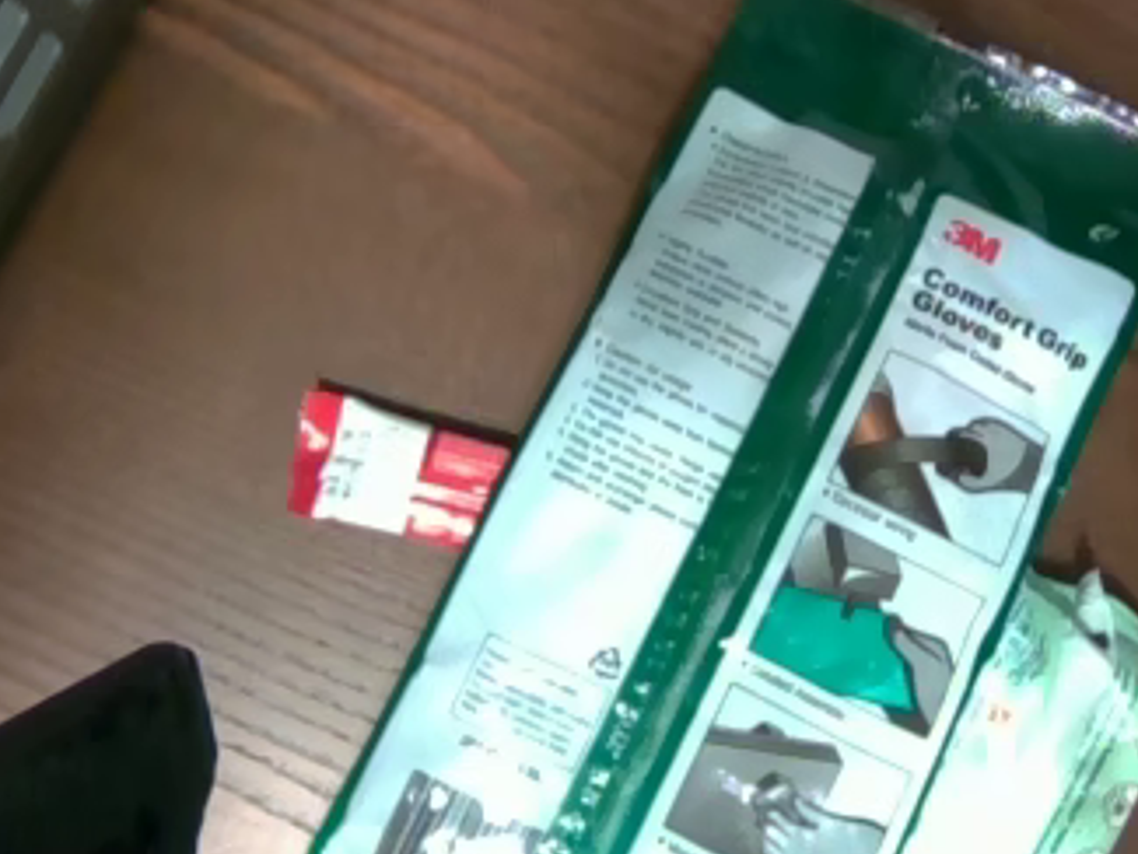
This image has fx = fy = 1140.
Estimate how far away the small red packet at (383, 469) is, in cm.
30.2
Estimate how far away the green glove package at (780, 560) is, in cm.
29.2
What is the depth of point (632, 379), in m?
0.299
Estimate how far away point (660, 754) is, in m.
0.284
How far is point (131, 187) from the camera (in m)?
0.309
